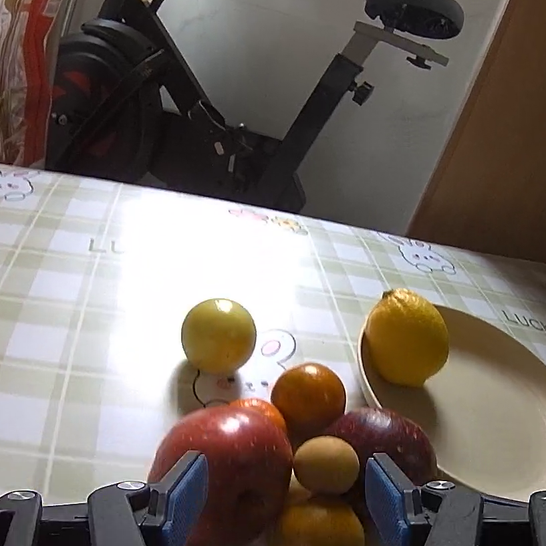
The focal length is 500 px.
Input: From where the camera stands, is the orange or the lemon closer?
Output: orange
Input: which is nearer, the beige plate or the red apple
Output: red apple
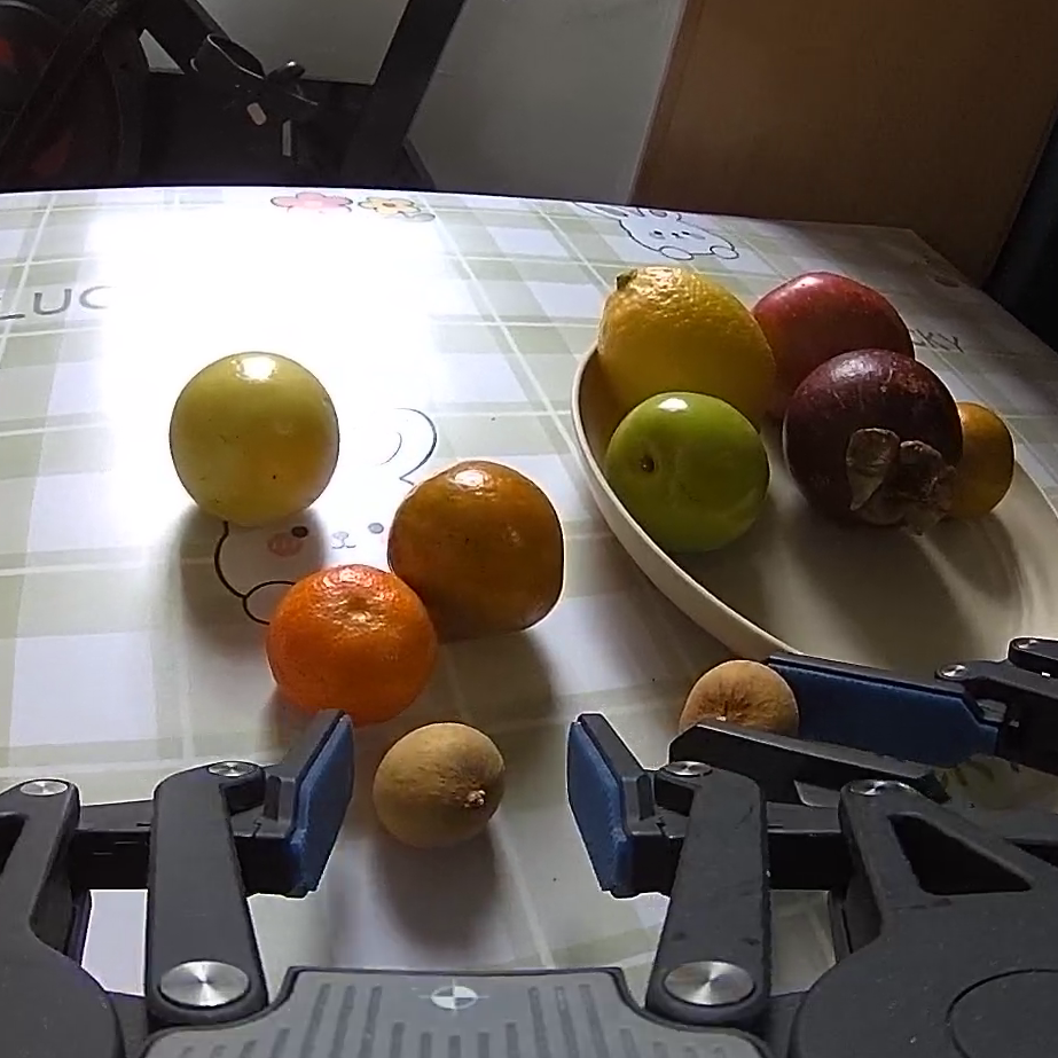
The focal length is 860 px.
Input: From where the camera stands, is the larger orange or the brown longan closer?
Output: brown longan
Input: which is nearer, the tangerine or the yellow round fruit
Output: tangerine
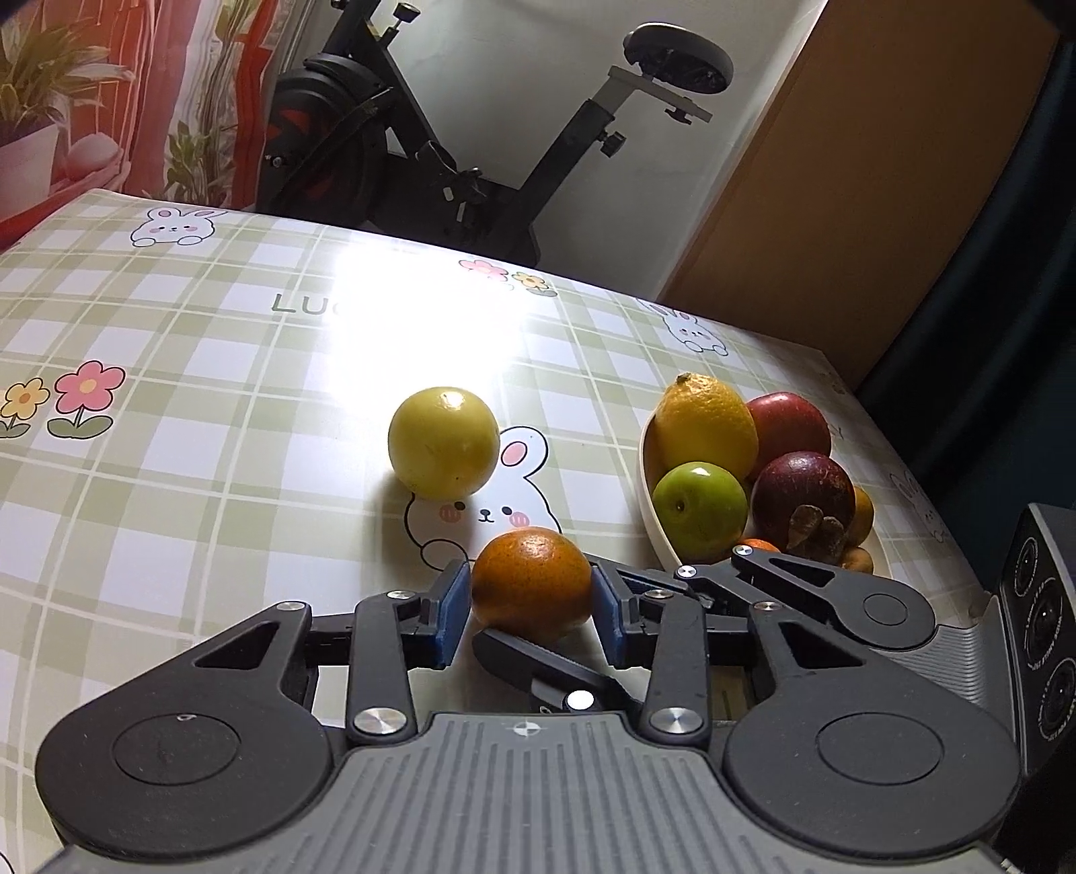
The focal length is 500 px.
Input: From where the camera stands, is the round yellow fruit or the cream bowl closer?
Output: round yellow fruit
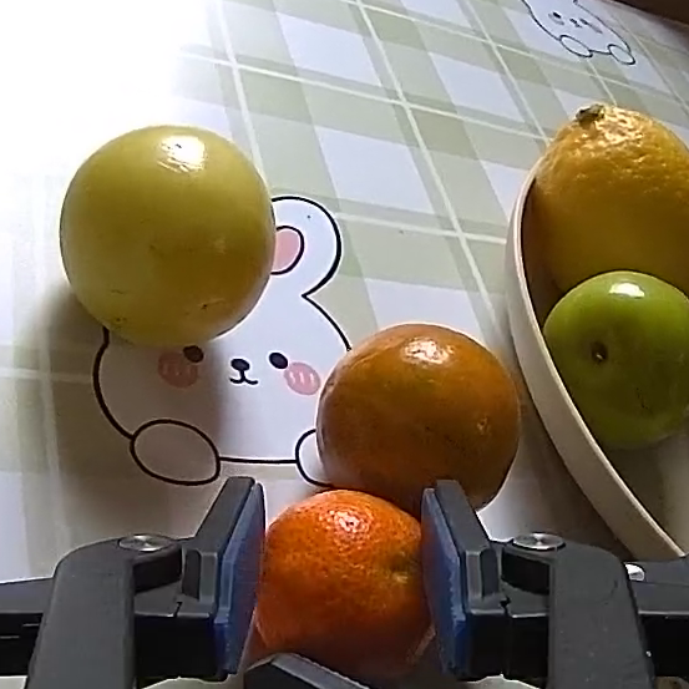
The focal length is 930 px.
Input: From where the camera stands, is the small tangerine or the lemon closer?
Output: small tangerine
